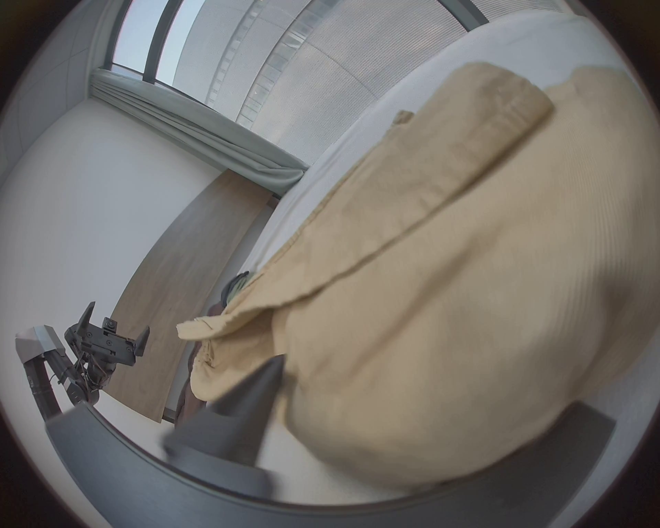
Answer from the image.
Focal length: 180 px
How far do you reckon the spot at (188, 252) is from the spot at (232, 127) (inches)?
30.6 inches
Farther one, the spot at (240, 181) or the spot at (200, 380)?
the spot at (240, 181)
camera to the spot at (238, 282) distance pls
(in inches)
15.5 inches
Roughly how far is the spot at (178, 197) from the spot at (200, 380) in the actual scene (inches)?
43.8 inches
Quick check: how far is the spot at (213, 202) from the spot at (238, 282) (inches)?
33.4 inches
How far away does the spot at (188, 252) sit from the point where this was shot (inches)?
30.4 inches
